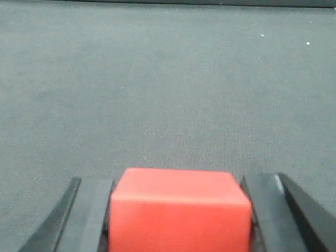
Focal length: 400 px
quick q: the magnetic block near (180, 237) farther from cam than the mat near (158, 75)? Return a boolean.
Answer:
false
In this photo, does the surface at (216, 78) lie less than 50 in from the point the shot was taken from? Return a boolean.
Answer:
true
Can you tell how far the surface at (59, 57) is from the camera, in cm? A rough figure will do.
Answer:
approximately 79 cm
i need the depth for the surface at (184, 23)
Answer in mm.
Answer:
approximately 908 mm
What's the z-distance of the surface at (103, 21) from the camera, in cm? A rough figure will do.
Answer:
approximately 93 cm
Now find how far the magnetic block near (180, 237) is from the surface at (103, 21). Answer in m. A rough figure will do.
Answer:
approximately 0.89 m
